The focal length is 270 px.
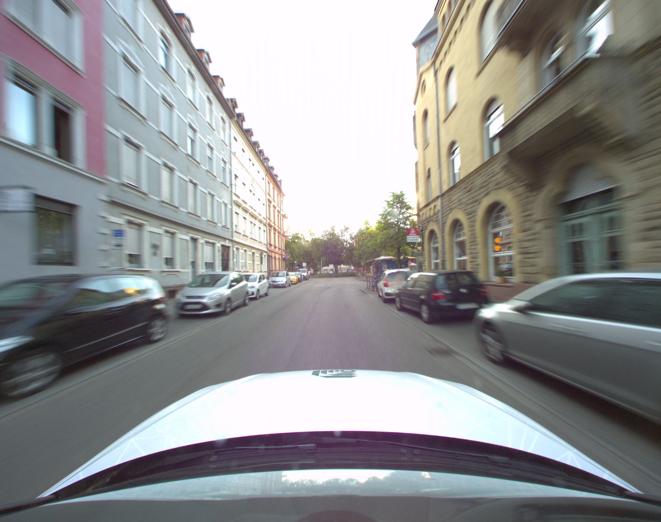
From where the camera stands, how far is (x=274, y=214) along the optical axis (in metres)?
43.6

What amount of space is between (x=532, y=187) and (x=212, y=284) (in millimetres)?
12044

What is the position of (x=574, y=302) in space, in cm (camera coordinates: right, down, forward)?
(270, 46, 297)

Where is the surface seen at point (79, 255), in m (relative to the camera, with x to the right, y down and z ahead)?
(-8.66, -0.17, 9.22)

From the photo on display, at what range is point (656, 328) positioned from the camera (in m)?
2.18

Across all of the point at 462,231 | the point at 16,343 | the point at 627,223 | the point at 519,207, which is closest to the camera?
the point at 16,343

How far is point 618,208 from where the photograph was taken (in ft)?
19.1

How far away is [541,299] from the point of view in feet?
11.0

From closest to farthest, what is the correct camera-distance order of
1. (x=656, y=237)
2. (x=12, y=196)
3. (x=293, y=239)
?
(x=656, y=237) < (x=12, y=196) < (x=293, y=239)

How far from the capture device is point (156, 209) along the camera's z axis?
13595mm

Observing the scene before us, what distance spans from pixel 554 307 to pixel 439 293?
3.86 meters

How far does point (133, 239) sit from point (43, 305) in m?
8.15

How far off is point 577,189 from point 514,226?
2107mm

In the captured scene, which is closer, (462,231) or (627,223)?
(627,223)

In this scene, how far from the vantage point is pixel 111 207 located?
10790 mm

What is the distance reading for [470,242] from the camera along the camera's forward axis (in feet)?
39.2

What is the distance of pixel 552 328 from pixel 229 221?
78.0ft

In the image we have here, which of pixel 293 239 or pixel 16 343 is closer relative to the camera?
pixel 16 343

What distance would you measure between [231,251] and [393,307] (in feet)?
57.1

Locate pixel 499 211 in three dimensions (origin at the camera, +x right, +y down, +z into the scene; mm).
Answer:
(6639, -1920, 10661)

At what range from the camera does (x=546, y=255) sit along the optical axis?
7778mm

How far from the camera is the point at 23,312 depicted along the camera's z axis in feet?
12.0

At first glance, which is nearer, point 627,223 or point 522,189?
point 627,223
